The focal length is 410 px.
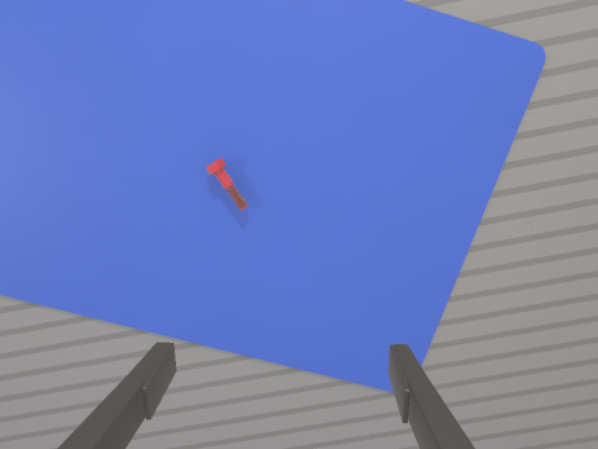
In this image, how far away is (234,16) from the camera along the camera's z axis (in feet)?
0.92

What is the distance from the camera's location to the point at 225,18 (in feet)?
0.92

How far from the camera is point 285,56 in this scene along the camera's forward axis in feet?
0.94

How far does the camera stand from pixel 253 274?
1.087 feet

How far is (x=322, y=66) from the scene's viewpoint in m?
0.29

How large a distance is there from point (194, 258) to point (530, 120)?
27.3 centimetres

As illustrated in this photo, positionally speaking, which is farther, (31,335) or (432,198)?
(31,335)

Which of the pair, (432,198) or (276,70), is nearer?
(276,70)

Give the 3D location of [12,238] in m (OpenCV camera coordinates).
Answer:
(-0.223, 0.011, 0.326)

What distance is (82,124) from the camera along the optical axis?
0.30 metres

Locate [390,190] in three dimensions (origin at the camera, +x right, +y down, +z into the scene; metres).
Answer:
(0.069, -0.025, 0.311)

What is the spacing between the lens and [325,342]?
34.6cm

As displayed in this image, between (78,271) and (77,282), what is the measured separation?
1.0cm

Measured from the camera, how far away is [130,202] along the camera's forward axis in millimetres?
317

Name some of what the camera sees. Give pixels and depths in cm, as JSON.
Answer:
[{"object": "bolt", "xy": [227, 183], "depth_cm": 30.2}]

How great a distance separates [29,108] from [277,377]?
0.933 feet

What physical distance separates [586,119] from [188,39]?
292 millimetres

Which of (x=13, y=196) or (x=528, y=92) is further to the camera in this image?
(x=13, y=196)
